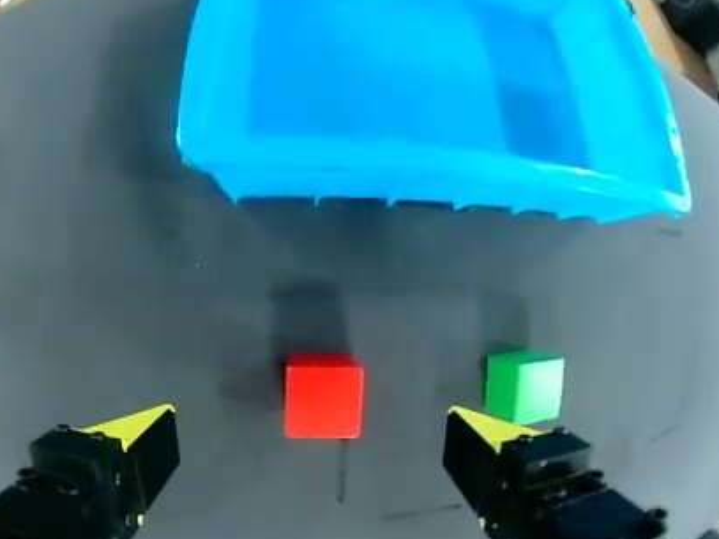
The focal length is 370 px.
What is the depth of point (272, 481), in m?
0.16
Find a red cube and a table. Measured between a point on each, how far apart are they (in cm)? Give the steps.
Red cube: at (324, 394), depth ≈ 13.6 cm
Table: at (82, 253), depth ≈ 16.0 cm
Difference across the image ≈ 13.1 cm
Depth difference = 16.0 - 13.6 = 2.4 cm
Total distance = √(difference across the image² + depth difference²) = √(13.1² + 2.4²) = 13.3 cm
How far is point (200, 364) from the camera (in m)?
0.16
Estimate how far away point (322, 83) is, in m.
0.17
